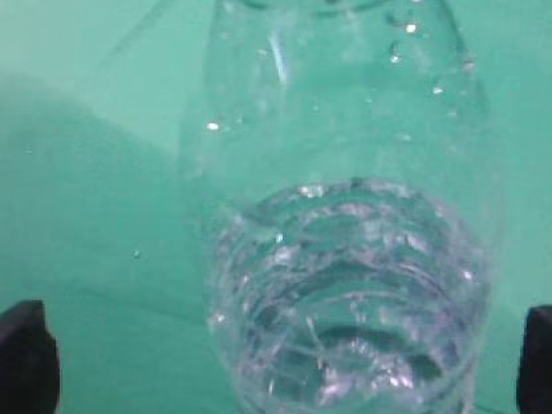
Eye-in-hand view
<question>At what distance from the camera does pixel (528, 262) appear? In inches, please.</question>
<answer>9.3 in</answer>
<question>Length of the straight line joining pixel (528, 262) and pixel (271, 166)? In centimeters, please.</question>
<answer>11.4 cm</answer>
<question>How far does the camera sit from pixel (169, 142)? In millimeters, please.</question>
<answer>310 mm</answer>
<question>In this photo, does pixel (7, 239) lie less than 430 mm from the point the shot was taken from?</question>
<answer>Yes</answer>
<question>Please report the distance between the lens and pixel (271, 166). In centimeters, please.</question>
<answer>29.0 cm</answer>
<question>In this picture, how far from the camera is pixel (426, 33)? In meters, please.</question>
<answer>0.352 m</answer>
